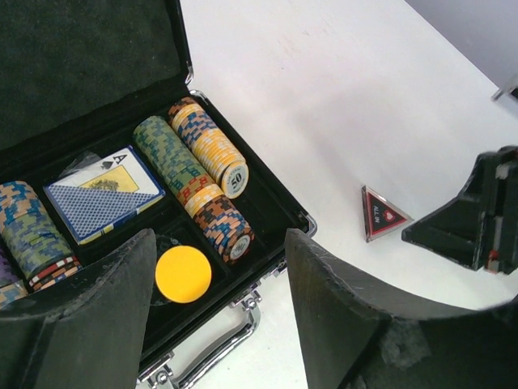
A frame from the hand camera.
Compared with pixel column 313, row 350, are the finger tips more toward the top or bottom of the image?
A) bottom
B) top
B

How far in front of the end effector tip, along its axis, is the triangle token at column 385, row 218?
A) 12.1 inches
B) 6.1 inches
B

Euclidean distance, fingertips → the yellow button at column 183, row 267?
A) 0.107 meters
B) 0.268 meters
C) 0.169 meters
C

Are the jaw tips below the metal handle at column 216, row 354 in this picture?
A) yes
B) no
B

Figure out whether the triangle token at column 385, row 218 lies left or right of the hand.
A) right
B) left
A

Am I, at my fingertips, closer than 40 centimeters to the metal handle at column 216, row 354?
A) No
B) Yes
B

